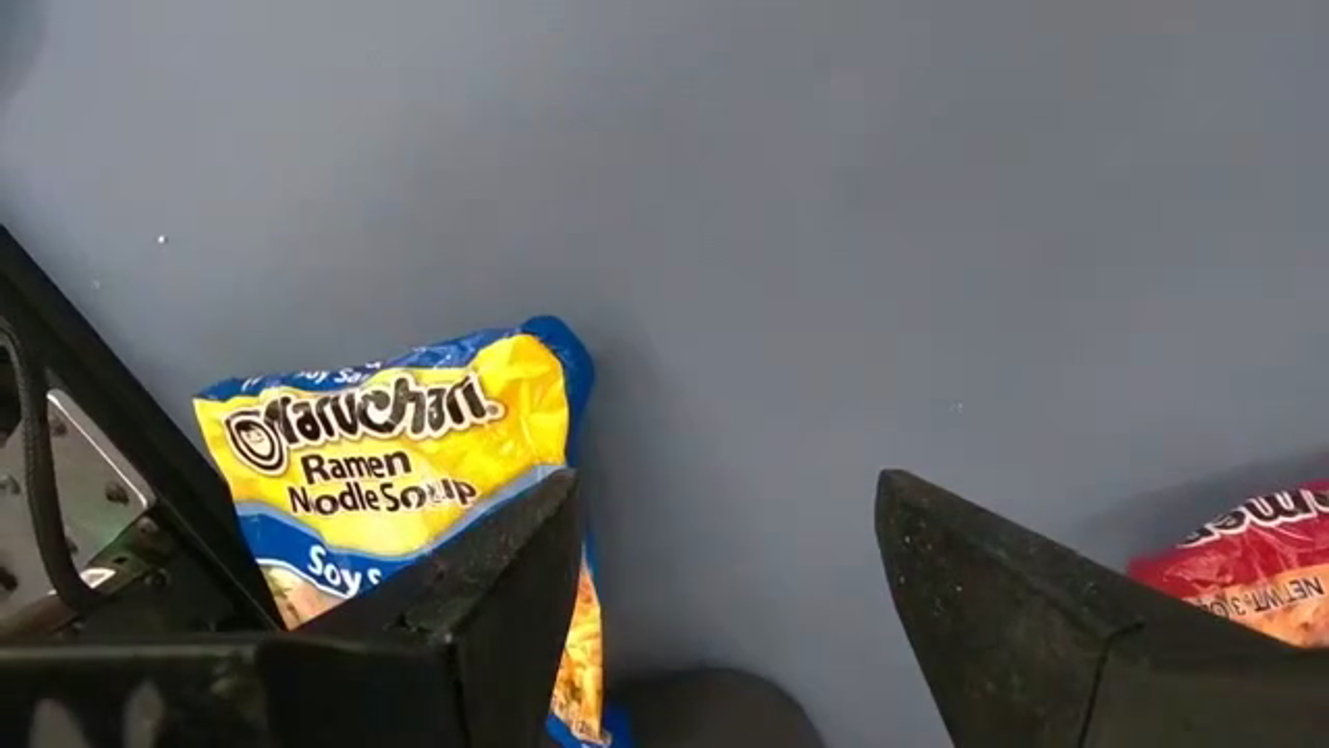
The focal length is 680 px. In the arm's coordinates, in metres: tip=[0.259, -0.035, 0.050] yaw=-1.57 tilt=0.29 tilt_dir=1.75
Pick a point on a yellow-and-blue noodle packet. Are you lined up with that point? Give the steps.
Yellow-and-blue noodle packet: pixel (370, 453)
Spot straight below the gripper: (779, 376)
Gap right in the image: about -0.089 m
Gap up in the image: about -0.017 m
Image right, in the arm's axes = (cos(yaw), sin(yaw)) = (cos(-1.57), sin(-1.57)) = (0.001, -1.000)
Image up, in the arm's axes = (-sin(yaw), cos(yaw)) = (1.000, 0.001)
Move = gap right * image right + gap up * image up = -0.089 * (0.001, -1.000) + (-0.017) * (1.000, 0.001) = (-0.017, 0.089) m
Target = tip + move = (0.259, -0.035) + (-0.017, 0.089) = (0.242, 0.054) m
Distance to move = sqrt((-0.017)^2 + 0.089^2) = 0.091 m
Lined up (within 0.02 m)? 0.091 >= 0.02, so no
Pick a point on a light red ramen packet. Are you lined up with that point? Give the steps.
Light red ramen packet: pixel (1242, 570)
Spot straight below the gripper: (779, 376)
Gap right in the image: about 0.089 m
Gap up in the image: about -0.019 m
Image right, in the arm's axes = (cos(yaw), sin(yaw)) = (cos(-1.57), sin(-1.57)) = (0.001, -1.000)
Image up, in the arm's axes = (-sin(yaw), cos(yaw)) = (1.000, 0.001)
Move = gap right * image right + gap up * image up = 0.089 * (0.001, -1.000) + (-0.019) * (1.000, 0.001) = (-0.019, -0.089) m
Target = tip + move = (0.259, -0.035) + (-0.019, -0.089) = (0.240, -0.124) m
Distance to move = sqrt((-0.019)^2 + (-0.089)^2) = 0.091 m
Lined up (within 0.02 m)? 0.091 >= 0.02, so no
